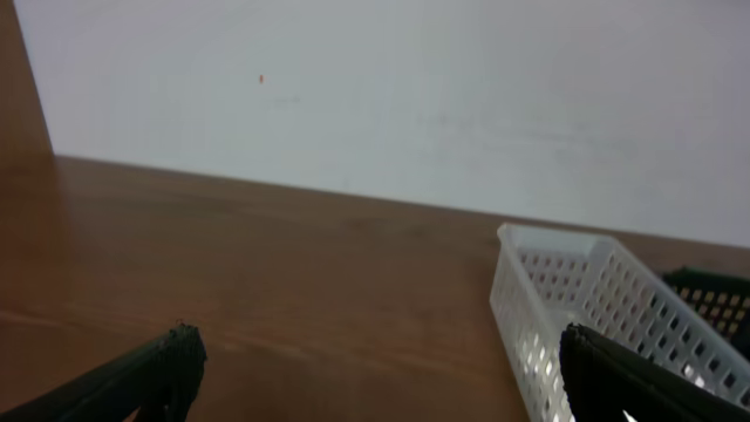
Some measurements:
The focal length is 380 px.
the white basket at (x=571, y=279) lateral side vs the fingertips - right
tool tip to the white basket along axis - 27.0 cm
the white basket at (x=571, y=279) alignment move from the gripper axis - right: 21.3 cm, then down: 17.7 cm
